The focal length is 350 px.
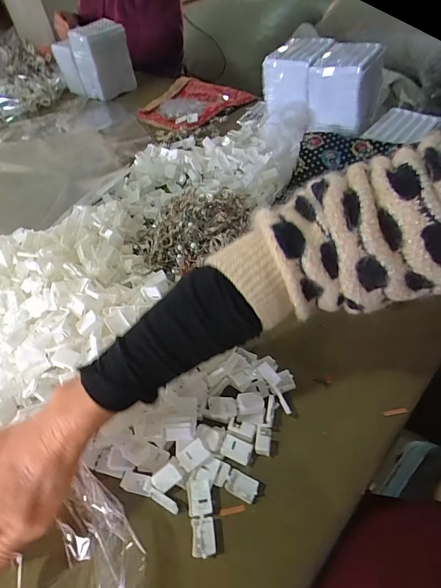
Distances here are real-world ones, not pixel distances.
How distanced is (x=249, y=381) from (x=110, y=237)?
263 millimetres

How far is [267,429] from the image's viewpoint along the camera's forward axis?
0.337 metres

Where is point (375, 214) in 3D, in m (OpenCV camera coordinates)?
(0.100, -0.052, 0.229)

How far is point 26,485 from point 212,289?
19.2 cm

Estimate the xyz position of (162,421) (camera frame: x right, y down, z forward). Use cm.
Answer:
(-5.4, 11.7, 32.5)

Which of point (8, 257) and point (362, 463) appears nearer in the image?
point (362, 463)

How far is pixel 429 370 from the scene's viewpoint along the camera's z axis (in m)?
0.375

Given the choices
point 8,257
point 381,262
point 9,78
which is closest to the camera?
point 381,262

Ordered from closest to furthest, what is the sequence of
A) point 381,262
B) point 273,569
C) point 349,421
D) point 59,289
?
point 381,262 → point 273,569 → point 349,421 → point 59,289

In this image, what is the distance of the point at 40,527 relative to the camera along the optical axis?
0.837 feet

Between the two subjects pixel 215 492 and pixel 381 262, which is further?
pixel 215 492

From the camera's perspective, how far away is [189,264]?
0.422m

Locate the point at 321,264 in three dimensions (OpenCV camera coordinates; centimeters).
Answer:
(7.3, -2.1, 25.3)

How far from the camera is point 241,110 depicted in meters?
0.895

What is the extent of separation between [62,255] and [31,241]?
53 millimetres

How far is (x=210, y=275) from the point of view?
26.5 centimetres

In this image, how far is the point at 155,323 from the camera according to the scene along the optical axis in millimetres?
266

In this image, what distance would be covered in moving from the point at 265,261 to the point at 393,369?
227 millimetres

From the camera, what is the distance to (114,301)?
0.406 meters

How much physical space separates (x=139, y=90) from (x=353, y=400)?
43.48 inches

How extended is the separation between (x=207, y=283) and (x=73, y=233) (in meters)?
0.327

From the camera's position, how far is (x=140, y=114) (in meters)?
0.889

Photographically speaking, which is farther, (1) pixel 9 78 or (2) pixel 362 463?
(1) pixel 9 78
